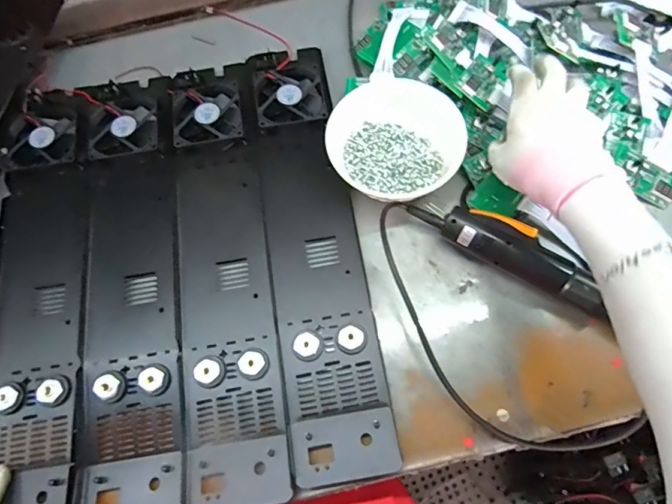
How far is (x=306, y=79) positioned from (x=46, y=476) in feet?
1.615

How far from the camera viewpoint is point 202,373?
0.424m

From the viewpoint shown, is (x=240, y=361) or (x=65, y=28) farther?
(x=65, y=28)

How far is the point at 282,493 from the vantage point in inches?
15.14

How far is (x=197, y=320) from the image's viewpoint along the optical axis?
0.454 metres

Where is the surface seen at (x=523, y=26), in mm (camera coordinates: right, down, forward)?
(224, -270, 528)

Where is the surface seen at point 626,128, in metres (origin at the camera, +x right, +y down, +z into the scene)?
(0.327, -0.139, 0.494)

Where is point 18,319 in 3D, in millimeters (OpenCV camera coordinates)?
(-334, 71, 465)

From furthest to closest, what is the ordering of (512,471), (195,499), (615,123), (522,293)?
(512,471)
(615,123)
(522,293)
(195,499)

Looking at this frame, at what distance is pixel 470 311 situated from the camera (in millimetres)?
446

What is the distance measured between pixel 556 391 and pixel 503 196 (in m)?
0.198

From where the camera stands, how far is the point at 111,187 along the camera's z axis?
0.512 meters

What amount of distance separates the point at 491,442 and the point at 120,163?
1.645 ft

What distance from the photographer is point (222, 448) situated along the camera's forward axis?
1.344 ft

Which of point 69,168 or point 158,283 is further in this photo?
point 69,168

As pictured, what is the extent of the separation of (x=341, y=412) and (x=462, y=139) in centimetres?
29.8

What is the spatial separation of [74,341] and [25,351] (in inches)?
1.94

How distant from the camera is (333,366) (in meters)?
0.427

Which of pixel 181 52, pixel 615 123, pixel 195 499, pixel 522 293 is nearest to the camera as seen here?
pixel 195 499

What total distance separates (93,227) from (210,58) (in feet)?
0.868

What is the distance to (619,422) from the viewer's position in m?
0.404

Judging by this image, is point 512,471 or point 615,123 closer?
point 615,123

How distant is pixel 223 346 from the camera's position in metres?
0.441
